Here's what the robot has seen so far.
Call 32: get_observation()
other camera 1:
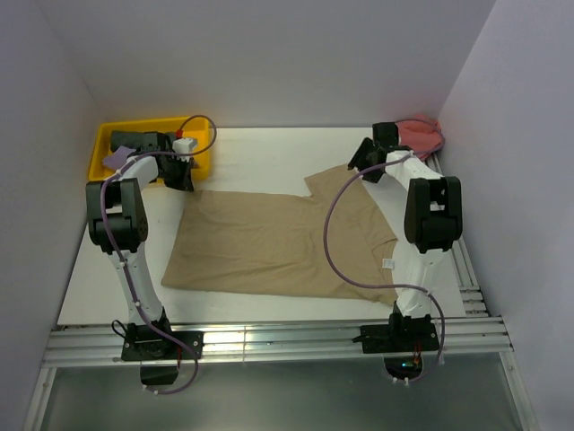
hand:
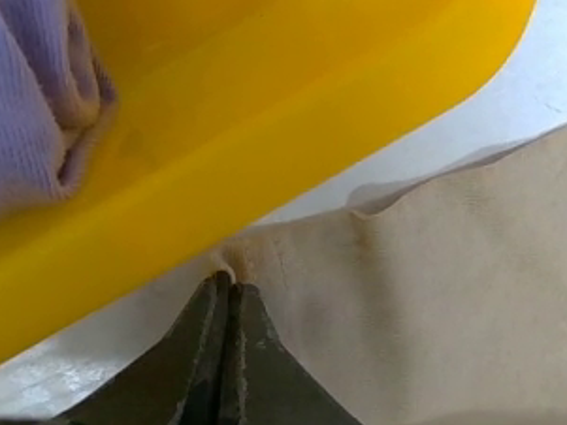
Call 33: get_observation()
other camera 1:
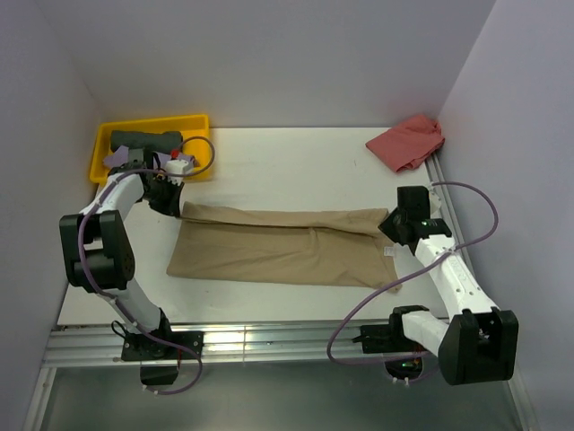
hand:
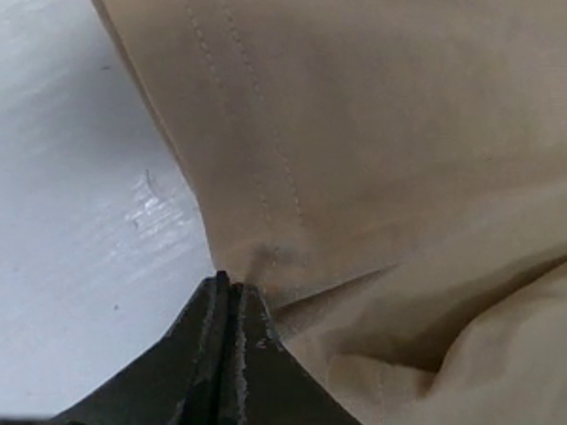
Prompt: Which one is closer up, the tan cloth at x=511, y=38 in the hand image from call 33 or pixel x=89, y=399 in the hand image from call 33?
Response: Pixel x=89, y=399 in the hand image from call 33.

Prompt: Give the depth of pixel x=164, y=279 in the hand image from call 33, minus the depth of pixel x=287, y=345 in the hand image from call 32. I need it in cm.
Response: 4.0 cm.

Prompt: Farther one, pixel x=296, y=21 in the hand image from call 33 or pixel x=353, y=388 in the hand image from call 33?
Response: Pixel x=353, y=388 in the hand image from call 33.

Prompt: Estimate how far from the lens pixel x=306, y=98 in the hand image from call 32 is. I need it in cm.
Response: 9.1 cm.

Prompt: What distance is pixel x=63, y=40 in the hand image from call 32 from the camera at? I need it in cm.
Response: 8.8 cm.

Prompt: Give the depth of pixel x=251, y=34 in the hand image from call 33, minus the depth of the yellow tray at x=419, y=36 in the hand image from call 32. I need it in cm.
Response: 8.1 cm.

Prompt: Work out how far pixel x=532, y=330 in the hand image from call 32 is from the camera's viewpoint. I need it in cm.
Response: 17.9 cm.

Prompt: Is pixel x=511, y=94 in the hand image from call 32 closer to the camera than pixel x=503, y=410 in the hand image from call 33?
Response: Yes.

